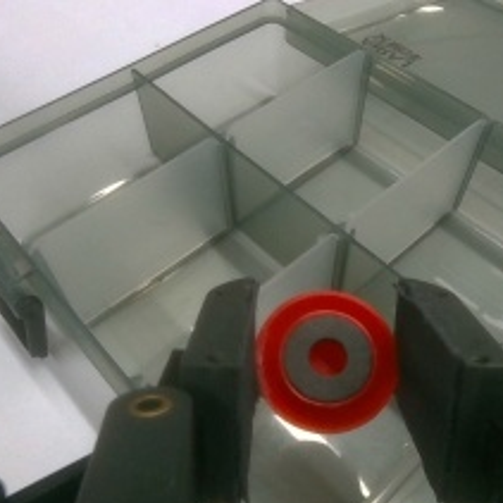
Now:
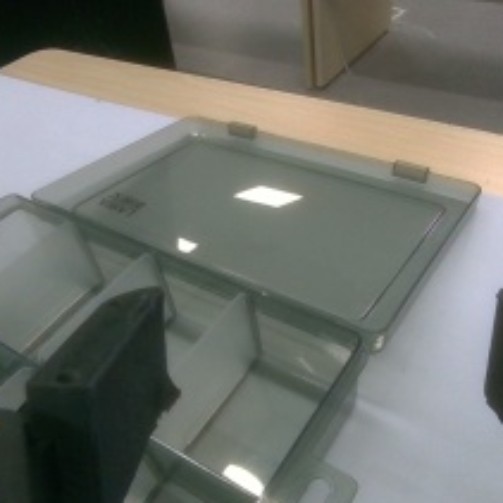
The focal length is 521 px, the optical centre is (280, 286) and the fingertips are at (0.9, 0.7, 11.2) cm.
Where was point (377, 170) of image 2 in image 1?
out of view
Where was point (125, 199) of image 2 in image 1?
[393, 44]
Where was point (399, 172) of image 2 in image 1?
out of view
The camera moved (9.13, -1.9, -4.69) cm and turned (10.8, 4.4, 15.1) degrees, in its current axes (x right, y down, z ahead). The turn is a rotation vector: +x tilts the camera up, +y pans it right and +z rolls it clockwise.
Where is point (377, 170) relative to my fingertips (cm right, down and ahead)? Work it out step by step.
Match in image 1: out of view, so can't triangulate
Depth by eye ≈ 29.4 cm
Right of the camera = (x - centre x) × depth / focal length = (377 - 280) × 29.4 / 521 = 5.5 cm
Down from the camera = (y - centre y) × depth / focal length = (170 - 286) × 29.4 / 521 = -6.5 cm
From the fingertips = (right, down, depth) - fingertips = (5.5, -6.5, 29.4) - (0.9, 0.7, 11.2) = (4.6, -7.2, 18.2) cm
Between the fingers? no
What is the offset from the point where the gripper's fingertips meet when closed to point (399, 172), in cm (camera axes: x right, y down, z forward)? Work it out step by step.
Match in image 1: out of view, so can't triangulate
Depth by eye ≈ 29.3 cm
Right of the camera = (x - centre x) × depth / focal length = (399 - 280) × 29.3 / 521 = 6.7 cm
Down from the camera = (y - centre y) × depth / focal length = (172 - 286) × 29.3 / 521 = -6.4 cm
From the fingertips = (right, down, depth) - fingertips = (6.7, -6.4, 29.3) - (0.9, 0.7, 11.2) = (5.8, -7.1, 18.1) cm
Between the fingers? no
